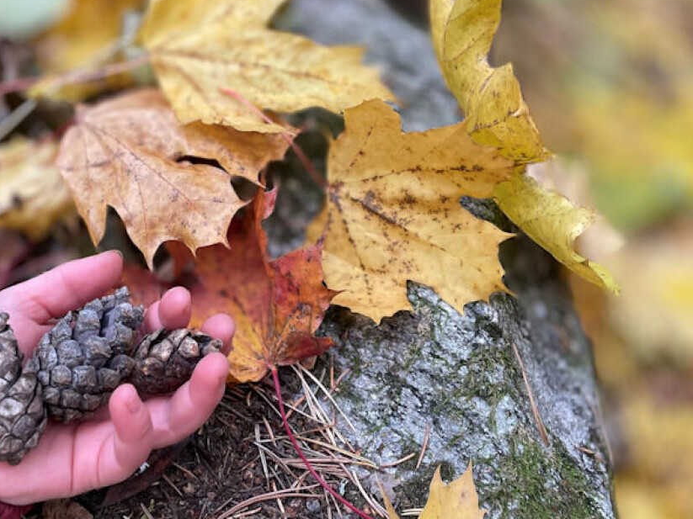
Which object has the greater depth, the small brown pine cone at (2, 395) or the blurred yellow leaf at (240, 40)?
blurred yellow leaf
How much distance separates the camera from the yellow maple leaf at (502, 99) (millimeters)?
274
Looking at this photo, what's the depth of the spot at (406, 418) (millimeters)?
283
